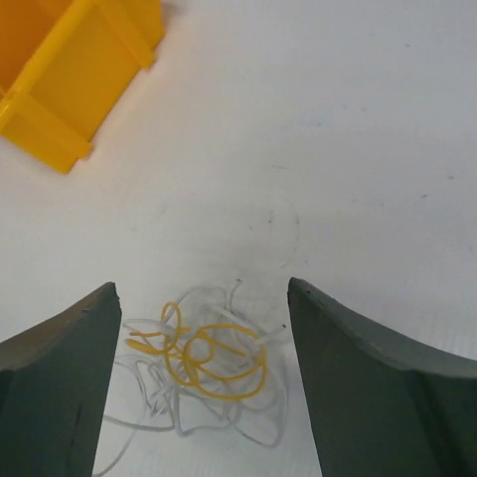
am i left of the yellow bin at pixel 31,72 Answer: nope
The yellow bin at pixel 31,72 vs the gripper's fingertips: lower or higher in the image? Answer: higher
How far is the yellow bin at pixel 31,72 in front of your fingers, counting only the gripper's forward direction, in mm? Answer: 157 mm
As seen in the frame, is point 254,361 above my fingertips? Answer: nope
